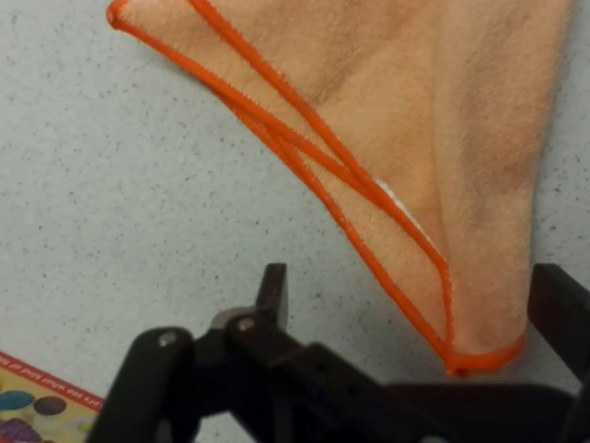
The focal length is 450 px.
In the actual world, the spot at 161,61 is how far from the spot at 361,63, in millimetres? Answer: 101 mm
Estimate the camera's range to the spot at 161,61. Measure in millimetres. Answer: 231 mm
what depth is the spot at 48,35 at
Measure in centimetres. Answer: 24.3 cm
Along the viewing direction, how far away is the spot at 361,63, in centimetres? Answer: 20.3 cm
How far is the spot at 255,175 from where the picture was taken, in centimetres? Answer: 22.9 cm
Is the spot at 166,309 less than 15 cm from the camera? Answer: no
